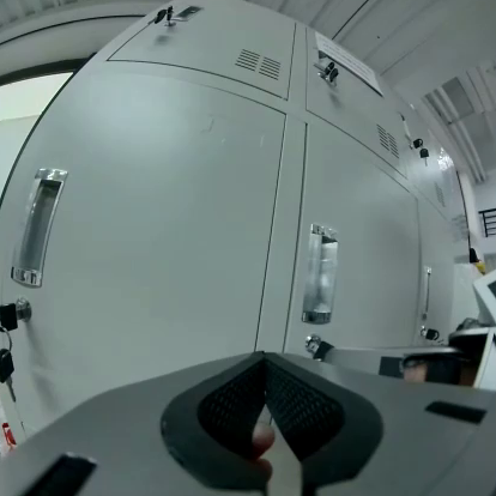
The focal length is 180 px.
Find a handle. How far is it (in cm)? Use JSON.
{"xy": [325, 246], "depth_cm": 20.2}
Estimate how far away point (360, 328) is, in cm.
21.8
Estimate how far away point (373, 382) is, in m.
0.063
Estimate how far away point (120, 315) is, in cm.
12.3
